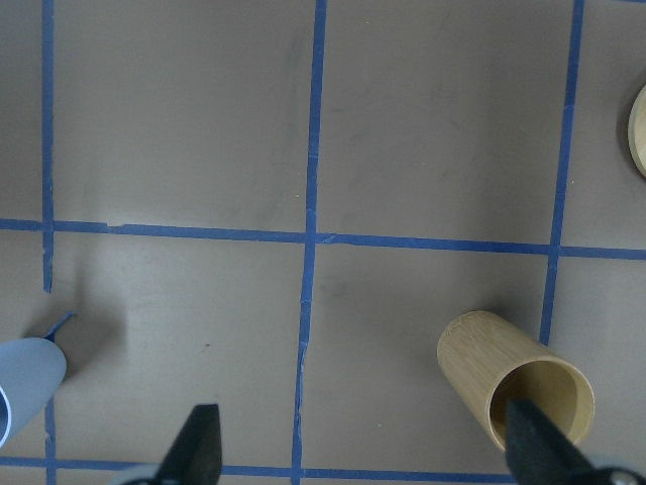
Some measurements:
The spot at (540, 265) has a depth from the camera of 45 centimetres.
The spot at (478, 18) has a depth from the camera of 42 centimetres.
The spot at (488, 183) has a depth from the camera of 44 centimetres.
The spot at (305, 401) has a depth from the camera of 46 centimetres.
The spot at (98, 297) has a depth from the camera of 44 centimetres.
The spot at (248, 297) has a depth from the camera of 45 centimetres.
